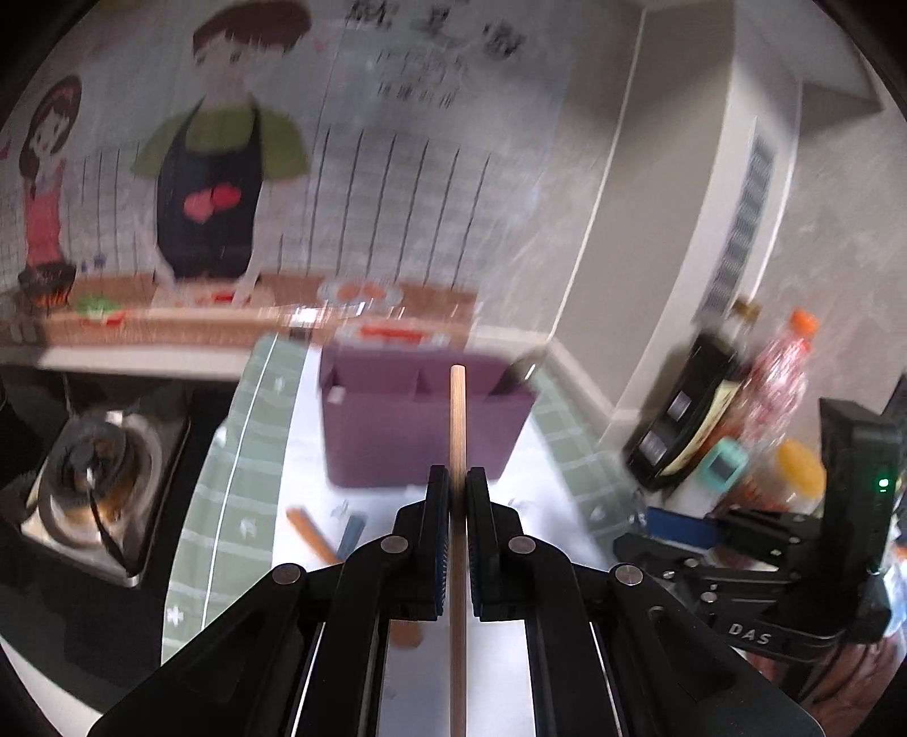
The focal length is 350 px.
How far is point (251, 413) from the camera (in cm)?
33.1
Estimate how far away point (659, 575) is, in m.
0.14
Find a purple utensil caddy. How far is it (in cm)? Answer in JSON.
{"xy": [420, 437], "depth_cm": 28.7}
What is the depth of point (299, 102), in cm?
28.1
